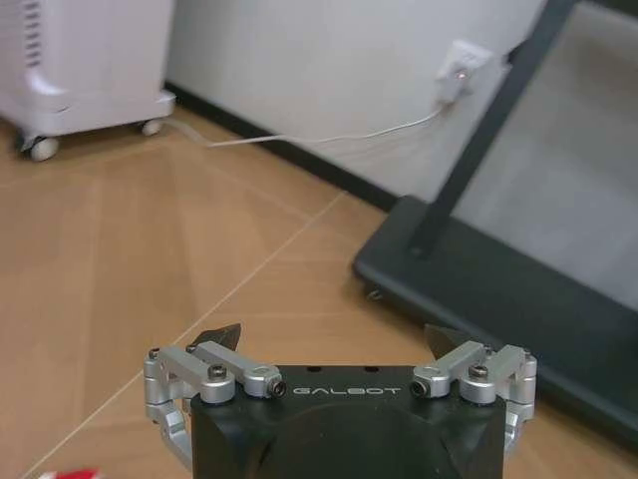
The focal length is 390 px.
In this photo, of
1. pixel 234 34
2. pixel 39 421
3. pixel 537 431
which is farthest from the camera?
pixel 234 34

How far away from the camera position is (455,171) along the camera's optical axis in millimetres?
661

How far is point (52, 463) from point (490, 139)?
701 mm

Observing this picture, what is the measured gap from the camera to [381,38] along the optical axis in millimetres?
897

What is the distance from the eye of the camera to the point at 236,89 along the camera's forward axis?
3.556ft

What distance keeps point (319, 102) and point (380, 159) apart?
0.709ft

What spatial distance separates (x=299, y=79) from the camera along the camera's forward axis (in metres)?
1.01

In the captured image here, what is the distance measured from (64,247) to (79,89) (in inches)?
11.88

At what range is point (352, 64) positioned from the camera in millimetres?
943

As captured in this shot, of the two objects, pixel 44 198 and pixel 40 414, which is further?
pixel 44 198

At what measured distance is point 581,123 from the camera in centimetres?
81.3

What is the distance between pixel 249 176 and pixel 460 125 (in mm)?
518

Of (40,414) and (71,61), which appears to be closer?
(40,414)

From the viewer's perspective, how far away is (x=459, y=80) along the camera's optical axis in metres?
0.84

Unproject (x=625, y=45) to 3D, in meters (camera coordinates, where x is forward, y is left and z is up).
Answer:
(0.741, -0.601, 0.379)

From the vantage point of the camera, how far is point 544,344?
628 mm

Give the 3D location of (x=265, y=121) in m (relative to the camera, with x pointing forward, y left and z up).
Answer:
(1.087, 0.133, 0.339)
